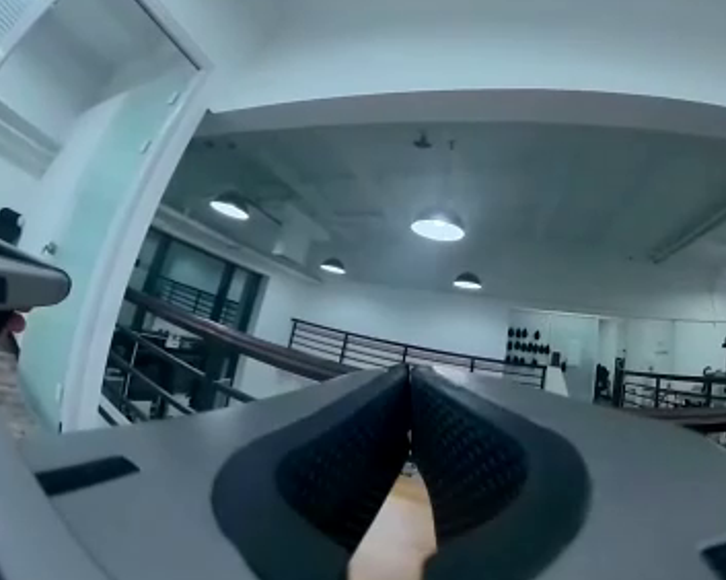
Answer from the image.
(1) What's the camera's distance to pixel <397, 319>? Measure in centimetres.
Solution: I'd estimate 639.5 centimetres.
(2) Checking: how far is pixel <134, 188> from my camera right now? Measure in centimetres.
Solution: It's roughly 152.6 centimetres from the lens.
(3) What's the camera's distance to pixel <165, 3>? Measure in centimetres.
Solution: Somewhere near 126.6 centimetres.
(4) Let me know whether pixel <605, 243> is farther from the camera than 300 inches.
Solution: no
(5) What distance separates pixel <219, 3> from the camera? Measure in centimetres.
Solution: About 153.1 centimetres from the camera.
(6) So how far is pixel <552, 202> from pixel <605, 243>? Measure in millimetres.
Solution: Around 1558 millimetres, point to point.
